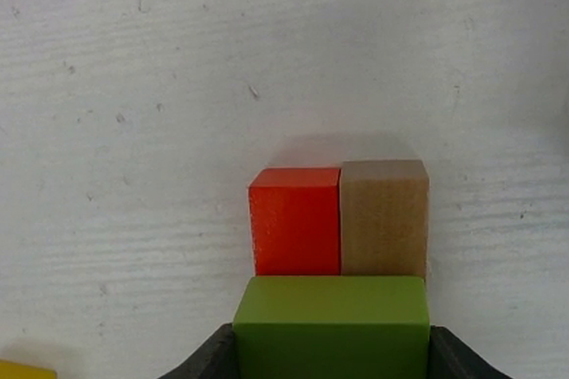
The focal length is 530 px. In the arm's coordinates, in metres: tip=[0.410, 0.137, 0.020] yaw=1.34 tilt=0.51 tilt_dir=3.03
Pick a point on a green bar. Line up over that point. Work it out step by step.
Green bar: pixel (332, 336)
Where the gripper would land: (338, 327)
Error right in the image: about -0.001 m
Error up in the image: about 0.004 m
Image right, in the arm's axes = (cos(yaw), sin(yaw)) = (cos(1.34), sin(1.34)) = (0.229, 0.973)
Image up, in the arm's axes = (-sin(yaw), cos(yaw)) = (-0.973, 0.229)
Move = error right * image right + error up * image up = -0.001 * (0.229, 0.973) + 0.004 * (-0.973, 0.229) = (-0.004, 0.000) m
Goal = tip + move = (0.410, 0.137) + (-0.004, 0.000) = (0.406, 0.137) m
Length of the move = sqrt((-0.004)^2 + 0.000^2) = 0.004 m
Lined up before moving (within 0.02 m)? 0.004 < 0.02, so yes
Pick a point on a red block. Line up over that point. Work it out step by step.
Red block: pixel (295, 221)
Where the gripper would land: (338, 327)
Error right in the image: about -0.013 m
Error up in the image: about 0.028 m
Image right, in the arm's axes = (cos(yaw), sin(yaw)) = (cos(1.34), sin(1.34)) = (0.229, 0.973)
Image up, in the arm's axes = (-sin(yaw), cos(yaw)) = (-0.973, 0.229)
Move = error right * image right + error up * image up = -0.013 * (0.229, 0.973) + 0.028 * (-0.973, 0.229) = (-0.030, -0.006) m
Goal = tip + move = (0.410, 0.137) + (-0.030, -0.006) = (0.380, 0.131) m
Length of the move = sqrt((-0.030)^2 + (-0.006)^2) = 0.031 m
Lined up before moving (within 0.02 m)? 0.031 >= 0.02, so no
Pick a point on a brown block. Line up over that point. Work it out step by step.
Brown block: pixel (384, 218)
Where the gripper would land: (338, 327)
Error right in the image: about 0.012 m
Error up in the image: about 0.028 m
Image right, in the arm's axes = (cos(yaw), sin(yaw)) = (cos(1.34), sin(1.34)) = (0.229, 0.973)
Image up, in the arm's axes = (-sin(yaw), cos(yaw)) = (-0.973, 0.229)
Move = error right * image right + error up * image up = 0.012 * (0.229, 0.973) + 0.028 * (-0.973, 0.229) = (-0.024, 0.018) m
Goal = tip + move = (0.410, 0.137) + (-0.024, 0.018) = (0.386, 0.155) m
Length of the move = sqrt((-0.024)^2 + 0.018^2) = 0.030 m
Lined up before moving (within 0.02 m)? 0.030 >= 0.02, so no
